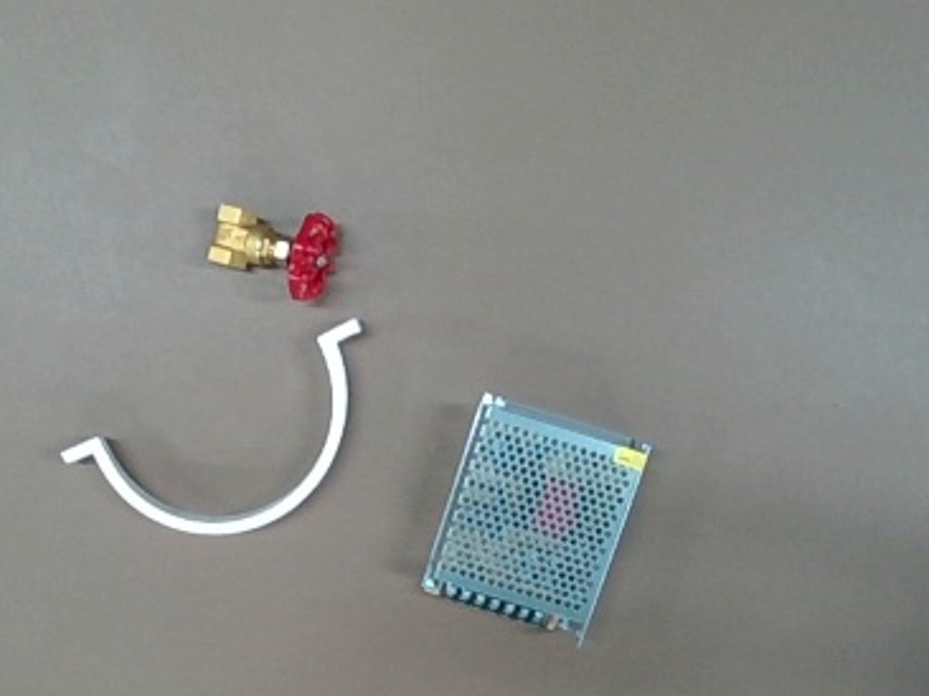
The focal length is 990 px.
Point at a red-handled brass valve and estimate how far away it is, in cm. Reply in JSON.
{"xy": [244, 242], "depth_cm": 57.9}
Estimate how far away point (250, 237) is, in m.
0.579
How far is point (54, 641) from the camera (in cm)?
64.2
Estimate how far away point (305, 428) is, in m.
0.618
